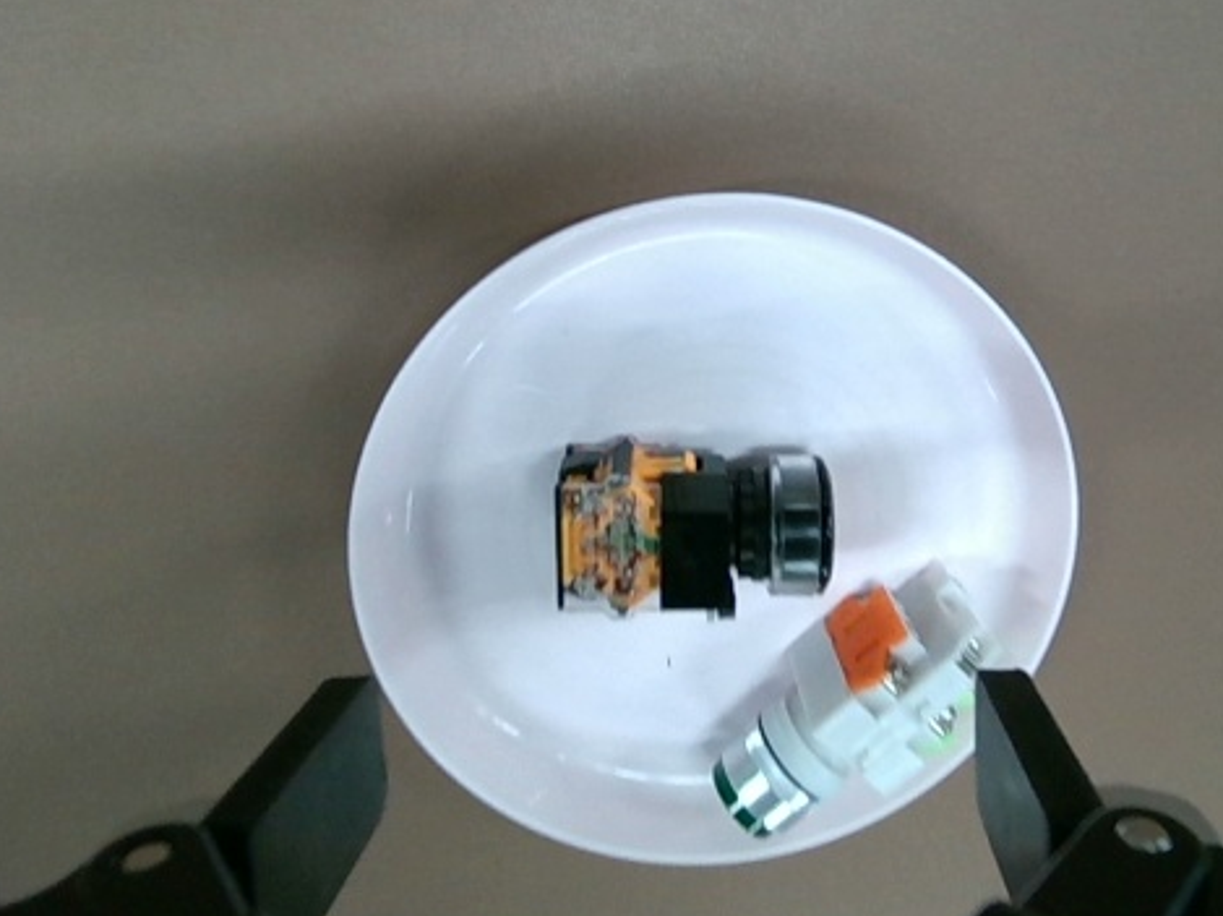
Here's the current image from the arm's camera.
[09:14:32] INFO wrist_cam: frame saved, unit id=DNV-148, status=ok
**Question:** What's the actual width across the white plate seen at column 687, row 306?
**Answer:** 18.9 cm

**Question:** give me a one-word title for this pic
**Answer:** switches

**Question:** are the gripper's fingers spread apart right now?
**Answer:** yes, the two fingers are wide apart at the bottom corners.

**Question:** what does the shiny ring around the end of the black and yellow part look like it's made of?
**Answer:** it looks like shiny silver metal, maybe chrome-plated.

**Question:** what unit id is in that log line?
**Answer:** it's DNV-148

